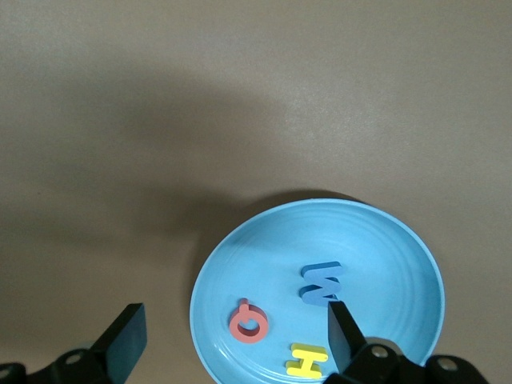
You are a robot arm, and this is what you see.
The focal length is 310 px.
<question>Determine whether the blue plate at pixel 401,240 is within 20 centimetres of the end-effector fingertips.</question>
<answer>Yes</answer>
